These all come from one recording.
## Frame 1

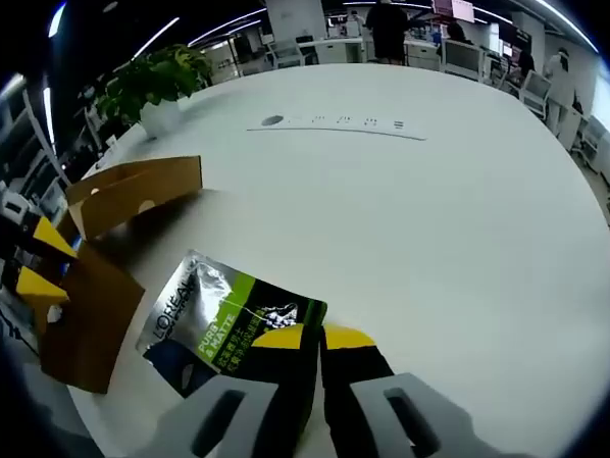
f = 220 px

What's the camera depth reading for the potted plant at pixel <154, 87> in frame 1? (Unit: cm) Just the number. 38.3
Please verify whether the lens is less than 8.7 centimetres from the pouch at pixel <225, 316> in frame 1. no
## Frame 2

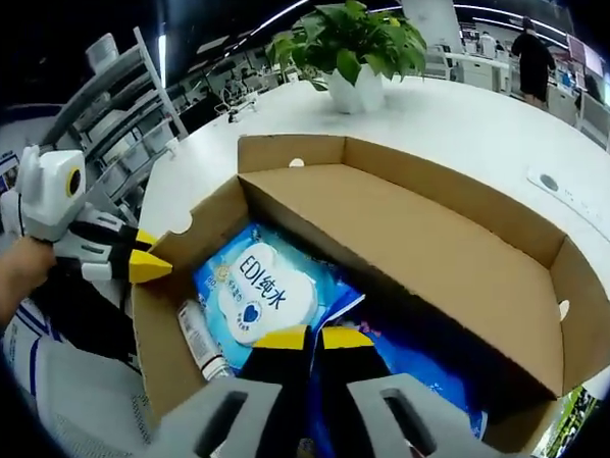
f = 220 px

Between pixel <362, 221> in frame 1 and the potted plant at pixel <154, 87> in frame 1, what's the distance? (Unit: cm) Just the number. 63.8
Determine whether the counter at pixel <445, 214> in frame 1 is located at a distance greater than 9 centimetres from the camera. yes
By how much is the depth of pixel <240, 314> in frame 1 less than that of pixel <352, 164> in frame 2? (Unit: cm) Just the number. 13.3
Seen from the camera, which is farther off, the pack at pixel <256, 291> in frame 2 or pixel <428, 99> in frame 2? pixel <428, 99> in frame 2
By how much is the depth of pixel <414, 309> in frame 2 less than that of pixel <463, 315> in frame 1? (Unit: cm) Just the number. 2.5
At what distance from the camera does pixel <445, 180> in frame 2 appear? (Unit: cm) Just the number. 18.1
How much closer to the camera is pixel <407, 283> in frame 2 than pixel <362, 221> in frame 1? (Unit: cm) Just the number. 9.3
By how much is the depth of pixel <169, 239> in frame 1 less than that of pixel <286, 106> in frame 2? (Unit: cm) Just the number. 54.3
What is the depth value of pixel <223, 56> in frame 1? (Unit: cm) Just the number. 379.3
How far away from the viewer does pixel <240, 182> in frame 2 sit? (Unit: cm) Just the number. 20.7
